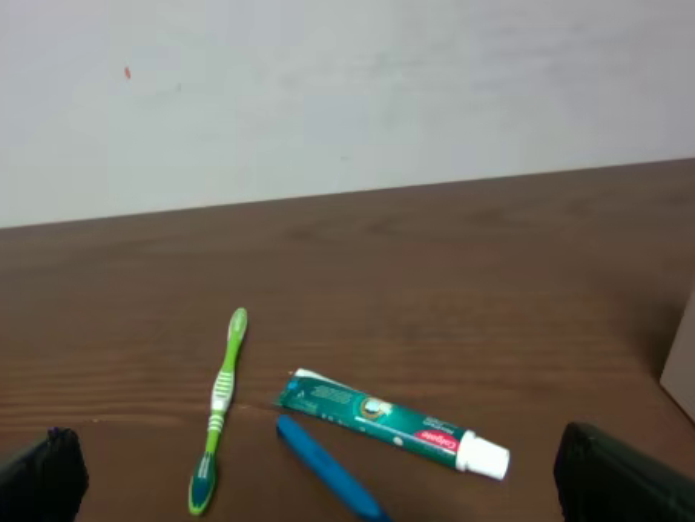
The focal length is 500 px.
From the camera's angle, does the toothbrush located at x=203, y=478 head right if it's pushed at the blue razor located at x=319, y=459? yes
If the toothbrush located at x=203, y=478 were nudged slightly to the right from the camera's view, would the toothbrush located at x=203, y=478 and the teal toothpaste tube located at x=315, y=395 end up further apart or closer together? closer together
